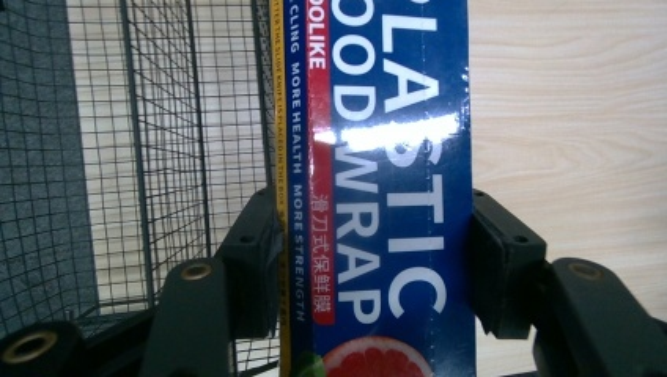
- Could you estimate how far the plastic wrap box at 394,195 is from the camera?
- 0.080 m.
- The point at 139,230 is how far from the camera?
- 0.332 m.
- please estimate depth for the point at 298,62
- 0.078 m.
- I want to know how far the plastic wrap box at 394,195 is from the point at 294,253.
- 0.027 m.
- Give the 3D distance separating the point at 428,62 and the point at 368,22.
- 0.017 m.
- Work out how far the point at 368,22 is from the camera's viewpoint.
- 0.081 m.
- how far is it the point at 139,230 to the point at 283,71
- 0.316 m.
